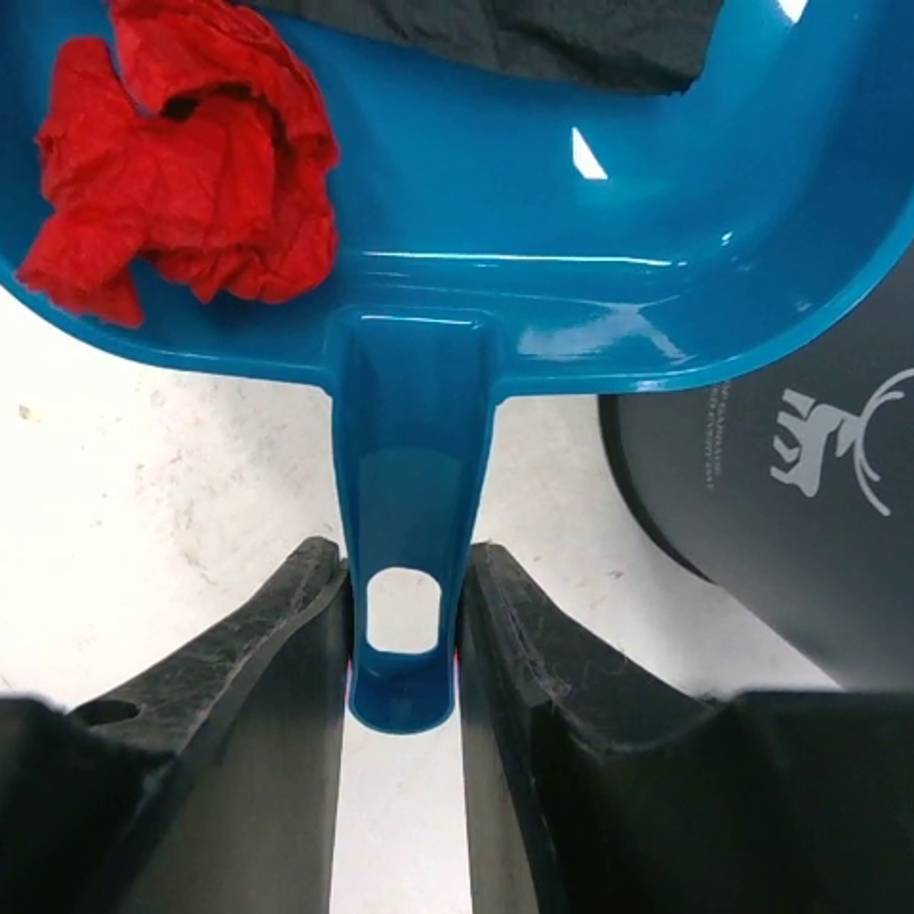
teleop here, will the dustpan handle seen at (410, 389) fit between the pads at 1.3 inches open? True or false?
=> true
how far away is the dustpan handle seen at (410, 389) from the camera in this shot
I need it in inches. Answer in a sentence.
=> The estimated depth of the dustpan handle seen at (410, 389) from the camera is 4.2 inches.
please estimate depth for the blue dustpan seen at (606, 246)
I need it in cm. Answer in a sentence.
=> The blue dustpan seen at (606, 246) is at a depth of 11.6 centimetres.
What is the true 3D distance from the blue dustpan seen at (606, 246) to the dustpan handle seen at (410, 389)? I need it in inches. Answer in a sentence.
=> The 3D distance between the blue dustpan seen at (606, 246) and the dustpan handle seen at (410, 389) comes to 1.4 inches.
